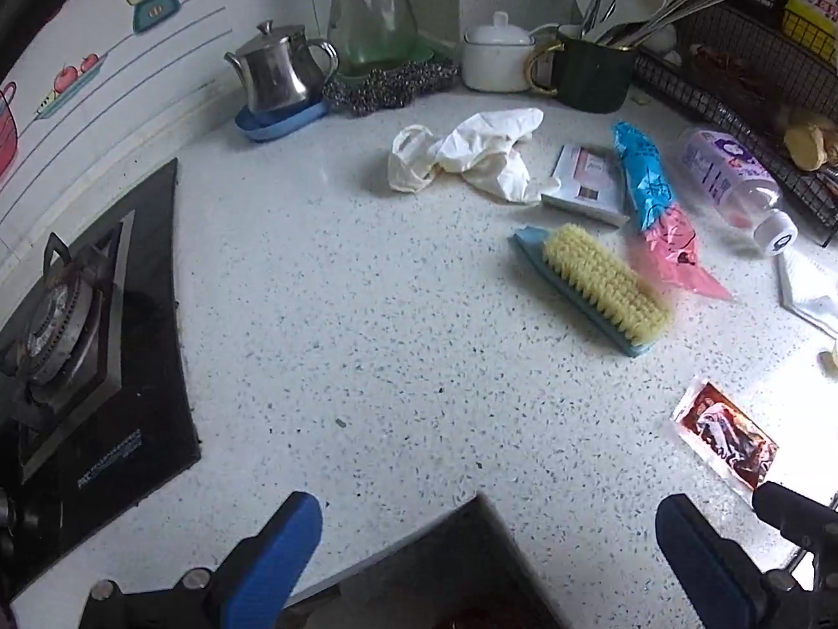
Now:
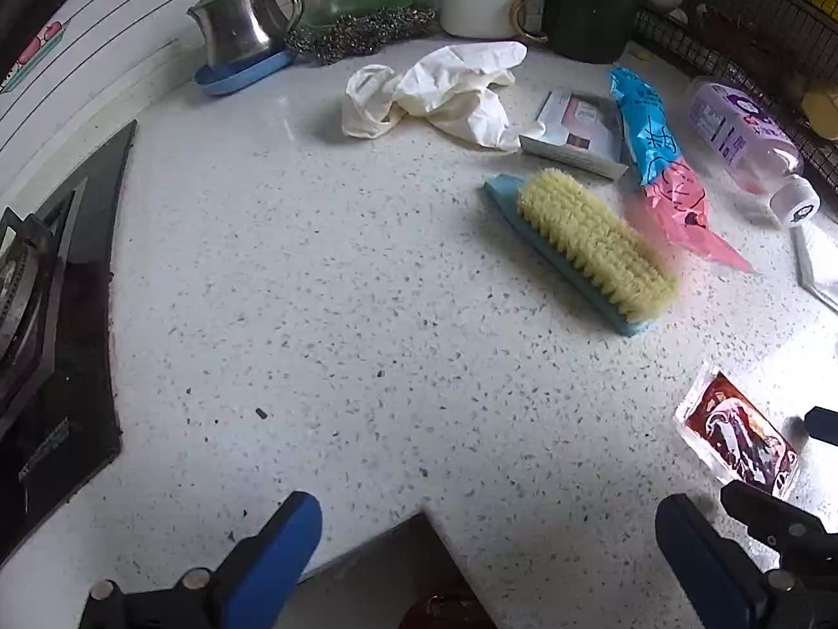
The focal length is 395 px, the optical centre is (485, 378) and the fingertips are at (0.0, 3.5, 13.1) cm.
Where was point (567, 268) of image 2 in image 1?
[583, 304]
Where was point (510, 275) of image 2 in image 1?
[539, 311]
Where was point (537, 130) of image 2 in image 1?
[554, 186]
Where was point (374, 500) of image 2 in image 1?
[440, 489]
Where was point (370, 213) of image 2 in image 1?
[421, 260]
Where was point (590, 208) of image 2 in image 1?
[600, 256]
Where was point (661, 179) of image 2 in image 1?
[658, 223]
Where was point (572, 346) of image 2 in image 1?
[590, 366]
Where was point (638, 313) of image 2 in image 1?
[640, 338]
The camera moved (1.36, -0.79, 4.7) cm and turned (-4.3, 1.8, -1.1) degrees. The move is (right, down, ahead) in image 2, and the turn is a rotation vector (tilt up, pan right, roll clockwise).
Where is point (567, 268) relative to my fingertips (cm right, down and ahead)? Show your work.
In image 1: (583, 304)
Lens distortion: small
Corrected for the turn = (583, 304) rotated by (4.3, -1.8, 1.1) degrees = (573, 275)
Parallax in y = 275 − 268 = 7 px, too small to triangulate
Depth by eye ≈ 17.4 cm
Right of the camera ≈ 3.7 cm
Down from the camera ≈ -5.1 cm
From the fingertips = (right, down, depth) − fingertips = (3.7, -5.1, 17.4) − (0.0, 3.5, 13.1) = (3.7, -8.6, 4.3) cm
Is that point where the fingertips would close? no
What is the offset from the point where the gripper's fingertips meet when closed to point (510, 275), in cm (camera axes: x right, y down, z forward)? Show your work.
In image 1: (539, 311)
Lens distortion: small
Corrected for the turn = (539, 311) rotated by (4.3, -1.8, 1.1) degrees = (529, 281)
Parallax in x = 529 − 510 = 19 px
Pixels from centre = 529 − 485 = 44 px
Depth = (focal length × move right − pixels from centre × move ahead) ÷ parallax = (395 × 1.36 − 44 × 4.7) ÷ 19 = (537.2 − 206.8) ÷ 19 = 330.4 ÷ 19 = 17.4 cm
Right of the camera = (x − centre x) × depth ÷ focal length = (510 − 485) × 17.4 ÷ 395 = 1.1 cm
Down from the camera = (y − centre y) × depth ÷ focal length = (275 − 378) × 17.4 ÷ 395 = -4.5 cm
From the fingertips = (right, down, depth) − fingertips = (1.1, -4.5, 17.4) − (0.0, 3.5, 13.1) = (1.1, -8.0, 4.3) cm
Is that point where the fingertips would close? no
